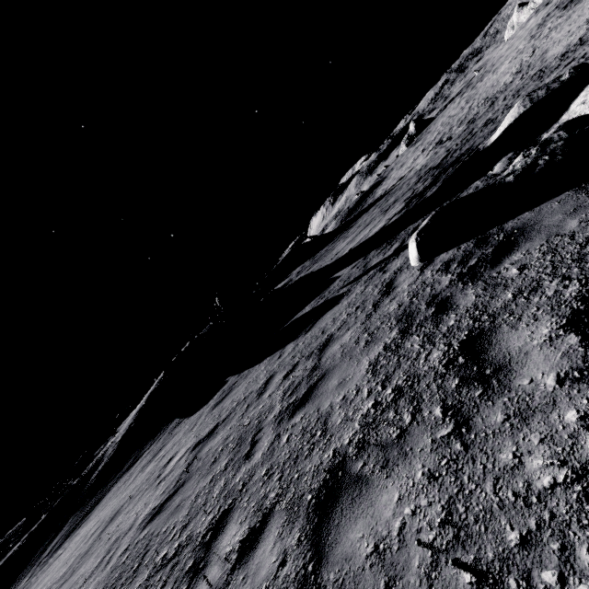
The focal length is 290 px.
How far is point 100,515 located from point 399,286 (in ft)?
42.0

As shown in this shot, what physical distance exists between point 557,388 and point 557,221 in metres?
3.12

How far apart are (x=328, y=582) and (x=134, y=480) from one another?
11136 millimetres

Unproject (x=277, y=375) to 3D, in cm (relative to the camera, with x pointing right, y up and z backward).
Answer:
(-46, -218, -798)

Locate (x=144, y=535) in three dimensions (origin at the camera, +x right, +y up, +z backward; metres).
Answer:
(-2.94, -4.73, -5.79)

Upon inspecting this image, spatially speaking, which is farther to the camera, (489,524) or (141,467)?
(141,467)

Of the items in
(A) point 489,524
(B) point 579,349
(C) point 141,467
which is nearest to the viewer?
(A) point 489,524

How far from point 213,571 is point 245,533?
0.51 metres

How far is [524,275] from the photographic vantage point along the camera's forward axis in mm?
3705

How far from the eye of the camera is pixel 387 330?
5.22 m

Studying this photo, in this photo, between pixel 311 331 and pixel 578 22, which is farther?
pixel 578 22

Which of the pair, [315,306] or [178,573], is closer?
[178,573]

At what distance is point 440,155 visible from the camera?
98.4 feet

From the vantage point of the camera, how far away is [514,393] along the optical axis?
8.14 ft

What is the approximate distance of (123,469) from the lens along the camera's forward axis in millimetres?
13883

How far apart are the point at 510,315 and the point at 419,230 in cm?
404

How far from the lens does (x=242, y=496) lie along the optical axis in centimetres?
432

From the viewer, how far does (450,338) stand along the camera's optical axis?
12.3ft

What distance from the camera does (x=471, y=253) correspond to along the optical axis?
5352mm

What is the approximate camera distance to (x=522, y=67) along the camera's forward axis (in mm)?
31500

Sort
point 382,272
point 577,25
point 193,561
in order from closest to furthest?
point 193,561, point 382,272, point 577,25

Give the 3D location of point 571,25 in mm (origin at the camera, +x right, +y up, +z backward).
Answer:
(24894, 24151, -26422)

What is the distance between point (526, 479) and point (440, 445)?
712mm
